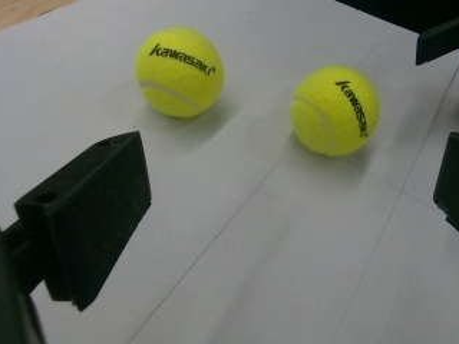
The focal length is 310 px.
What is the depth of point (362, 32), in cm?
38.3
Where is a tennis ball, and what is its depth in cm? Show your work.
Location: (178, 60)
Opposite edges: (142, 91), (217, 53)
Apparent span = √((217 - 142)² + (91 - 53)²) = 84 px
Physical span ≈ 6.2 cm
Depth = focal length · physical span / apparent span = 310 · 6.2 / 84 = 22.9 cm
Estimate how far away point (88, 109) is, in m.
0.253
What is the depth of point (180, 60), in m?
0.213
